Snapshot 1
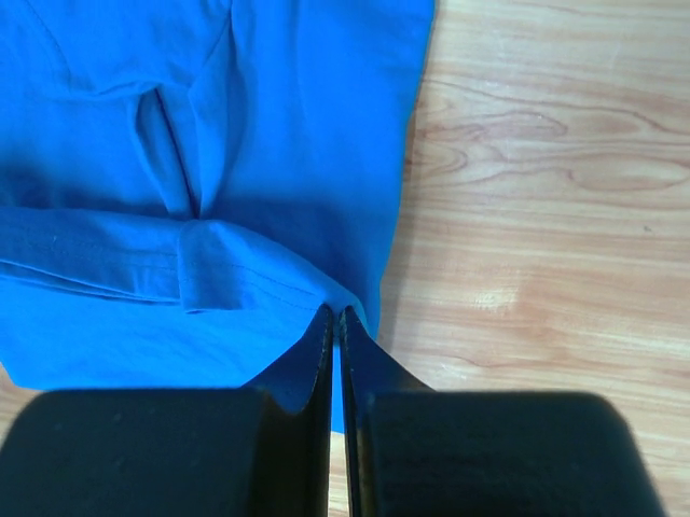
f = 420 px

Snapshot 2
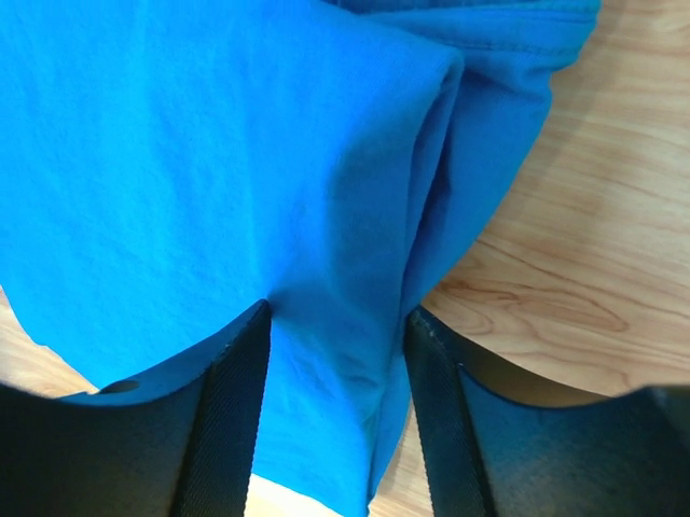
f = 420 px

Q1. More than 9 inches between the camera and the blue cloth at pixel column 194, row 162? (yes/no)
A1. no

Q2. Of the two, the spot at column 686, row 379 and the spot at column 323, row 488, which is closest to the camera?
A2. the spot at column 686, row 379

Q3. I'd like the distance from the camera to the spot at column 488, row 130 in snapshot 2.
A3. 4.1 inches

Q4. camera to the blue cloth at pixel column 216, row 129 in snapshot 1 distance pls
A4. 6.7 inches

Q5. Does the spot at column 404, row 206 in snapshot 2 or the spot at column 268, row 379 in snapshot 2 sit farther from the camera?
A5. the spot at column 268, row 379 in snapshot 2

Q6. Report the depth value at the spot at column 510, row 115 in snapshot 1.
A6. 6.2 inches

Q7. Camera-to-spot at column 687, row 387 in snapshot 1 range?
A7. 8.4 inches

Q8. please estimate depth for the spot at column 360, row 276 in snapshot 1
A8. 7.6 inches

